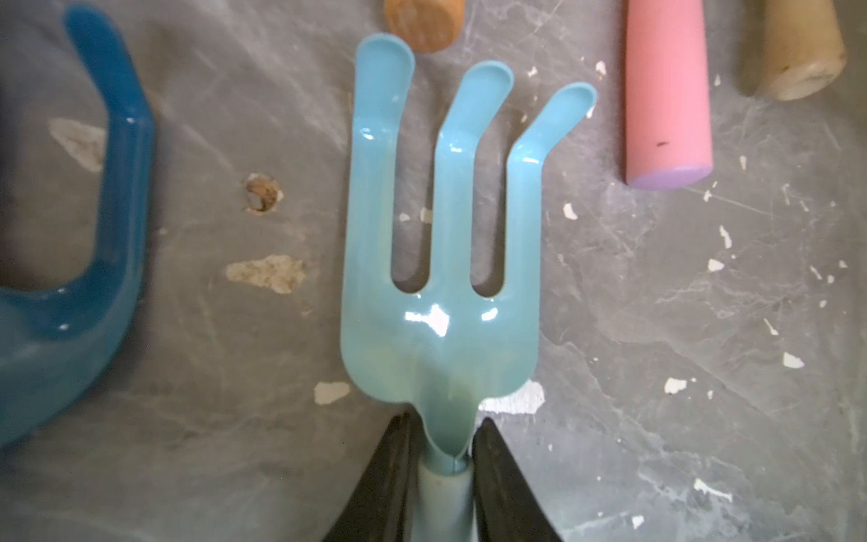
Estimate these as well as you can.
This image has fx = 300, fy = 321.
Input: How far must the fingertips go to be at the pink handle @ <669, 147>? [centimetres] Digits only.
Output: 12
